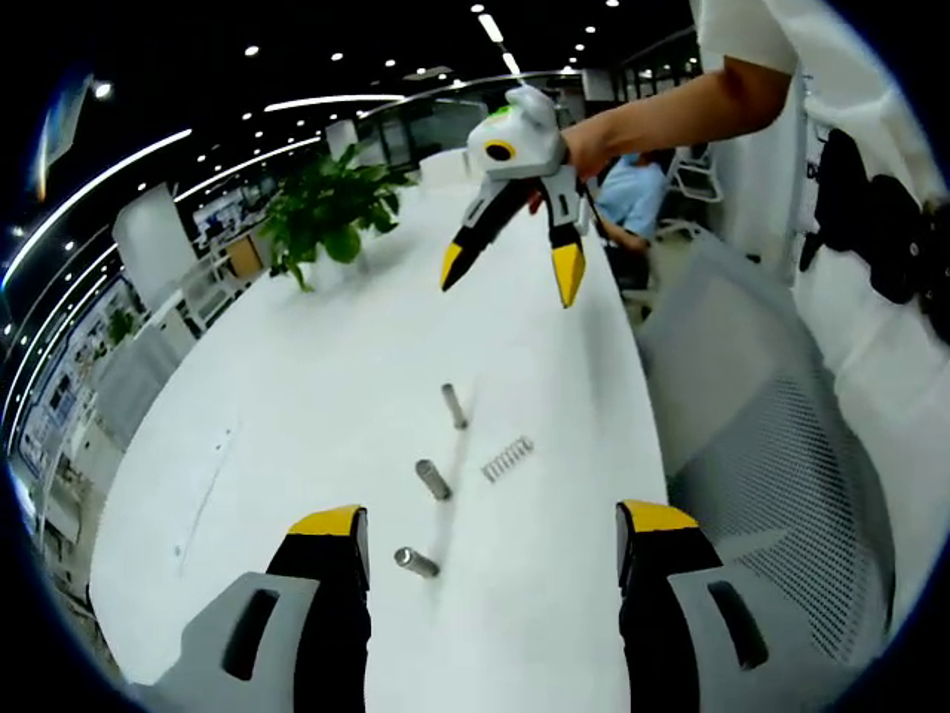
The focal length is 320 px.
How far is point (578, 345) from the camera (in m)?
0.38
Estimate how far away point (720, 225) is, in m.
1.85
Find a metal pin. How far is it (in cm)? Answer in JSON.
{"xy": [410, 560], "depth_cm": 18.1}
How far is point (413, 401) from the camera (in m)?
0.37
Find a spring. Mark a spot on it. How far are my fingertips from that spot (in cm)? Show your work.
Where the fingertips would meet: at (495, 509), depth ≈ 11.6 cm
Spring: at (523, 446), depth ≈ 29.6 cm
Ahead = object depth - fingertip depth = 29.6 - 11.6 = 18.0 cm
Right of the fingertips ≈ 3.1 cm
Down from the fingertips ≈ 2.4 cm
Total distance = sqrt(ahead^2 + right^2 + down^2) = sqrt(18.0^2 + 3.1^2 + 2.4^2) = 18.4 cm
